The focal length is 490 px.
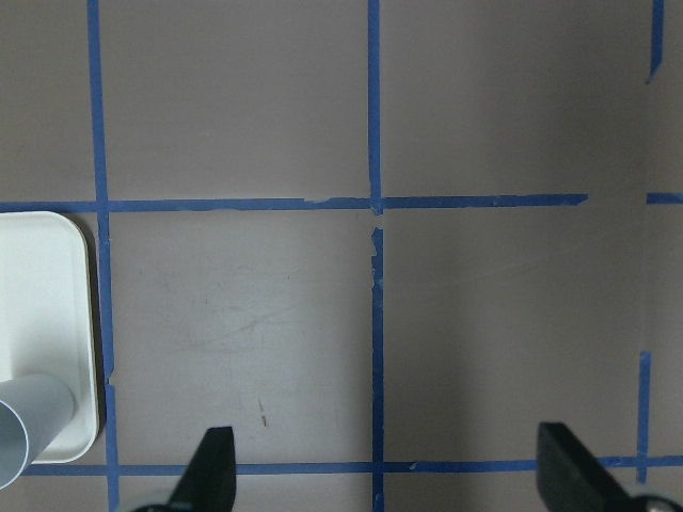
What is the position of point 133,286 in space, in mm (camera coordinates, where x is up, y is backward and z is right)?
(-28, -439, -189)

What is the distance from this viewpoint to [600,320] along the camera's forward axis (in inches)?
17.50

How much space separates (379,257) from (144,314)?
21.6 centimetres

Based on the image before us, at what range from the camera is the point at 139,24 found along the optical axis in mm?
422

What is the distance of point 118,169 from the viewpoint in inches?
16.97

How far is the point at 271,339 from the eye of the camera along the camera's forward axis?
44.3 cm

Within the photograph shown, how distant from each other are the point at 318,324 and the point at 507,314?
0.170m

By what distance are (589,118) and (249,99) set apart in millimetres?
297

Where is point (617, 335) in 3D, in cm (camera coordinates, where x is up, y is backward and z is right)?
(-7.3, -44.6, 24.5)

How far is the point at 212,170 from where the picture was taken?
0.432m

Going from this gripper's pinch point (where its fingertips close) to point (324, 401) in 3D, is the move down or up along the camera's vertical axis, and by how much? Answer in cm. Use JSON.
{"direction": "down", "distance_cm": 7.5}

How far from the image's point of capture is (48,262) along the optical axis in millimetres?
434

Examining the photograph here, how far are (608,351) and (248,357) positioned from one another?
1.071 ft

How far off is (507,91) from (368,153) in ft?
0.432

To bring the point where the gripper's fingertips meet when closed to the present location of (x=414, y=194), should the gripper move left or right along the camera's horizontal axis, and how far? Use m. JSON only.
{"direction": "right", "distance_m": 0.048}

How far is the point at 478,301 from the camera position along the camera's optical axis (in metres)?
0.442

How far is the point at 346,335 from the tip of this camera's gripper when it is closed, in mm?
284

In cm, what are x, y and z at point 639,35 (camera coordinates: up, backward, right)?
(19.0, -42.5, 25.4)

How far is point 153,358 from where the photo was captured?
444 millimetres

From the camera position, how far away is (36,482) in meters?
0.452

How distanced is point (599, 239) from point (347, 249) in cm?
22.4

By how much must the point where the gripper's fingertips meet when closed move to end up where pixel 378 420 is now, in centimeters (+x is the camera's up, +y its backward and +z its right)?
(-9.3, -28.9, 1.7)
